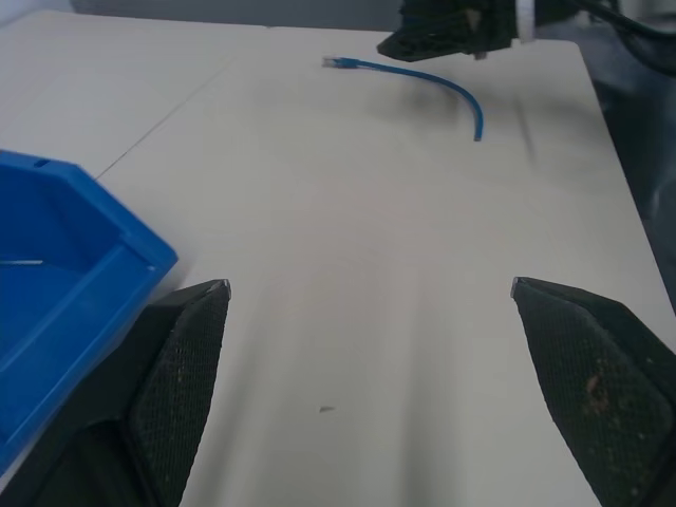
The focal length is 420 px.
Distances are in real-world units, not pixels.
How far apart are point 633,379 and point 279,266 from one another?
20.3 cm

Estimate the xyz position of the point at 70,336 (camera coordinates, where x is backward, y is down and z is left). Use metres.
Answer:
(-0.173, 0.034, 0.113)

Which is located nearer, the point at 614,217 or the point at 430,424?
the point at 430,424

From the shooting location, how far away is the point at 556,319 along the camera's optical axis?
83 millimetres

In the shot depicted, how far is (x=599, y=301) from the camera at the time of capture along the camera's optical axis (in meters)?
0.076

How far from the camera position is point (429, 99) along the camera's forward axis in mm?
392

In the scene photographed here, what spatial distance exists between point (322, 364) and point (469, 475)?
7.9cm

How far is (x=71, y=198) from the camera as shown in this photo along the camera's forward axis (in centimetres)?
20.5

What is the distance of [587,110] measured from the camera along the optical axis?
0.368 m

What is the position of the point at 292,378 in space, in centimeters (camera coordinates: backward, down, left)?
(-19.8, 5.9, 2.2)

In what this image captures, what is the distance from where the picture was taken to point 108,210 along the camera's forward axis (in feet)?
0.670

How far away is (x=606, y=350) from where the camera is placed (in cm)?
6.7

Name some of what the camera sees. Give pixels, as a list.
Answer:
- blue cable (432, 78)

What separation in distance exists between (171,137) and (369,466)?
321 mm

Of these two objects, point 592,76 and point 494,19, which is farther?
point 592,76

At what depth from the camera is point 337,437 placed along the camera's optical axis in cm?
17.9

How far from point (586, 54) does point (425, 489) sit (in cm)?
49.7

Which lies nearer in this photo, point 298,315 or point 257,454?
point 257,454
